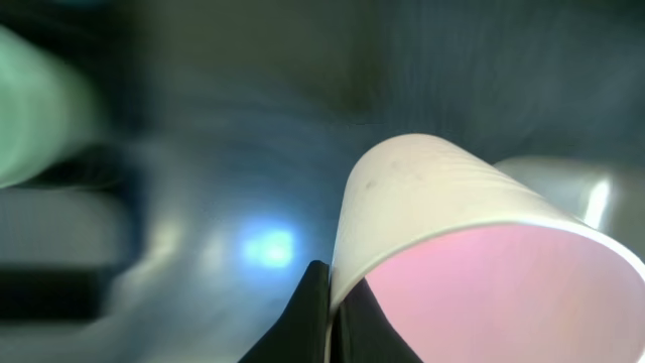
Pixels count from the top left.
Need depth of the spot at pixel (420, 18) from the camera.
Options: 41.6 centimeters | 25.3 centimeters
25.3 centimeters
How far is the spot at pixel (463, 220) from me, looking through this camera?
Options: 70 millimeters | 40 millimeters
70 millimeters
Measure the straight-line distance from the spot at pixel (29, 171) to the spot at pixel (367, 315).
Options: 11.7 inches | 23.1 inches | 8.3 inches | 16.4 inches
8.3 inches
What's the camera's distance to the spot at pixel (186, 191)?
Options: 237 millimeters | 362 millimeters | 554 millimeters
237 millimeters
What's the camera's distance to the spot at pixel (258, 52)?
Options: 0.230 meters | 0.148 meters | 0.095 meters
0.230 meters
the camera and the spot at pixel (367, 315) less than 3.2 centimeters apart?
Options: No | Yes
No
